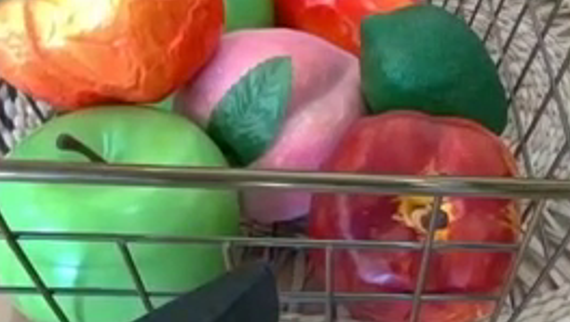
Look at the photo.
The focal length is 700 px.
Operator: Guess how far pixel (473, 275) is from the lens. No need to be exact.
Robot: approximately 20 centimeters
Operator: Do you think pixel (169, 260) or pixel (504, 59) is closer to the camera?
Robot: pixel (169, 260)
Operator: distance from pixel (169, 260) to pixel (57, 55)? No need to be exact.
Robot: approximately 7 centimeters
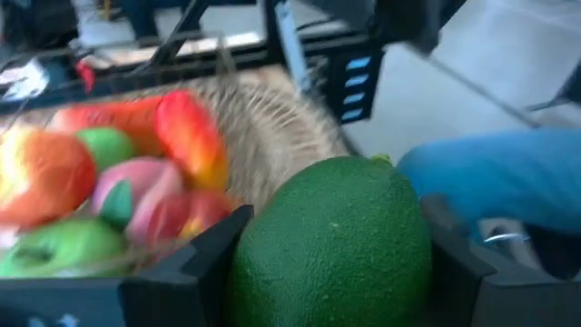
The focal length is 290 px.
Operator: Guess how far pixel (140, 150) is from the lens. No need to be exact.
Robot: approximately 32 centimeters
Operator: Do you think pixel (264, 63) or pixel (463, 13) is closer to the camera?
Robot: pixel (264, 63)
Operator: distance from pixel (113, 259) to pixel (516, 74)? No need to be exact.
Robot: approximately 268 centimeters
